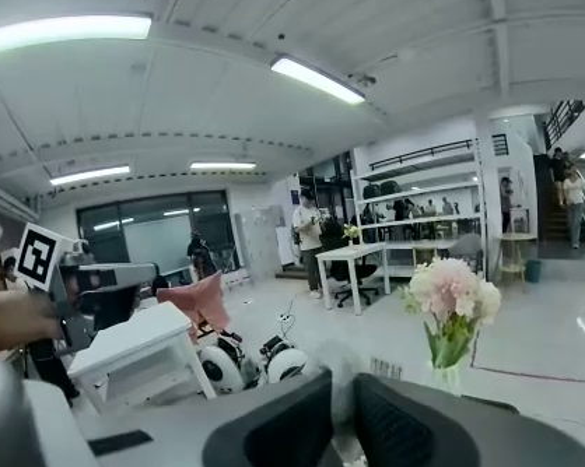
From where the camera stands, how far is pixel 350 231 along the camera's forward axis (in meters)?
2.334

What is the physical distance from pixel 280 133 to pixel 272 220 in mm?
2398

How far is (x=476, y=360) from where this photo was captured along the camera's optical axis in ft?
3.057

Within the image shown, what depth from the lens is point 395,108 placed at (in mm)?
2952

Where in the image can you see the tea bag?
(339, 382)

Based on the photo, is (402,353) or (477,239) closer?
(402,353)

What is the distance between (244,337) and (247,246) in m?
3.110

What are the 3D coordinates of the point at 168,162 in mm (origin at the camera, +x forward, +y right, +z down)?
(4002, -2399, -1388)

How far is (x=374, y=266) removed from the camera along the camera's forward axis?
2651mm

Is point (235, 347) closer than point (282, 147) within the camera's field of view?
Yes

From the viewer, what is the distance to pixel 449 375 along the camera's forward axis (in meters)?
0.190

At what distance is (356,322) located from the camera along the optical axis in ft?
6.799

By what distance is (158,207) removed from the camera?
4.921 metres

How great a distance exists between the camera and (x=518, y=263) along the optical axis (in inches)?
64.57

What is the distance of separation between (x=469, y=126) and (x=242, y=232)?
7645 millimetres

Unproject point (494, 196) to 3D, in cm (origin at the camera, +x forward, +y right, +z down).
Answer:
(204.6, 262.8, -63.5)

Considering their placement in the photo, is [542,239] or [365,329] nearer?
[365,329]

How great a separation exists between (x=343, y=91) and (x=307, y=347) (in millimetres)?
2621
